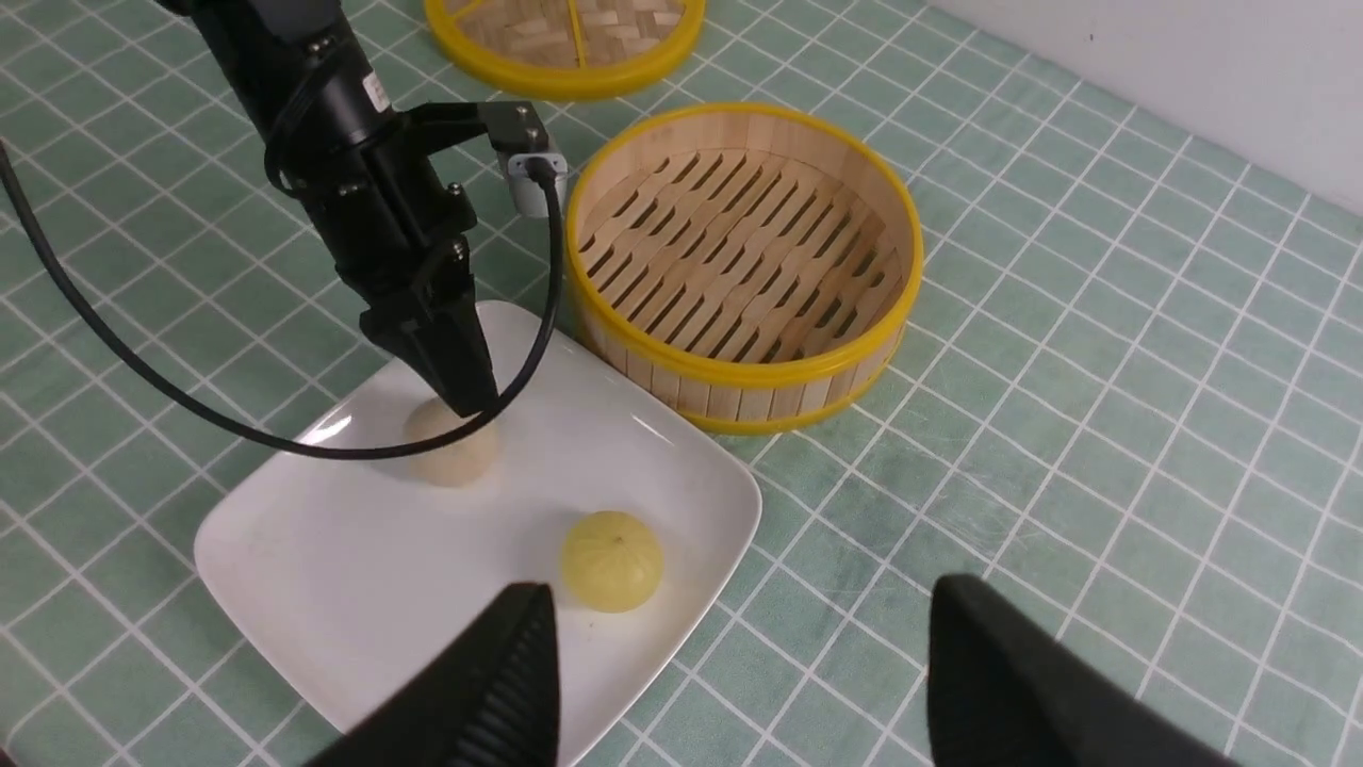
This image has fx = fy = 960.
If a hook dragged the plate near 352,557 horizontally until it reached the nearer side edge of the picture, would it move left or right?
A: right
B: left
B
Should a planner that only sees the right half of the picture be able to grasp the plate near 352,557?
A: no
B: yes
A
